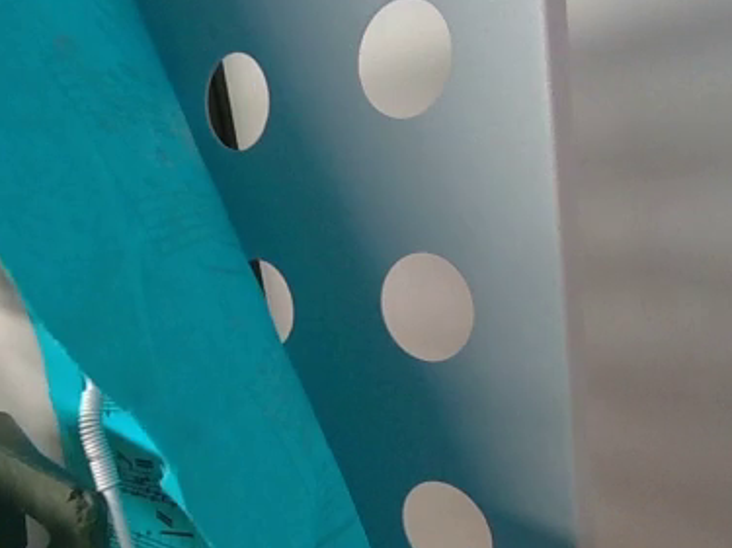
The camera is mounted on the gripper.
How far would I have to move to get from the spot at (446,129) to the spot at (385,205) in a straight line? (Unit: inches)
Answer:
The actual distance between the spot at (446,129) and the spot at (385,205) is close to 0.6 inches.
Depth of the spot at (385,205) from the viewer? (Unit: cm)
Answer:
The spot at (385,205) is at a depth of 12.6 centimeters.
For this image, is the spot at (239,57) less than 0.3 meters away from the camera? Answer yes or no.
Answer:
Yes
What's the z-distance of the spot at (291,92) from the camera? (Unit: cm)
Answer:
The depth of the spot at (291,92) is 13.4 centimeters.
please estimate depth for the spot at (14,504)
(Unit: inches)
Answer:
The spot at (14,504) has a depth from the camera of 6.5 inches.
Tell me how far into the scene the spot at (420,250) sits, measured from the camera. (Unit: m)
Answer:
In camera coordinates, the spot at (420,250) has a depth of 0.123 meters.
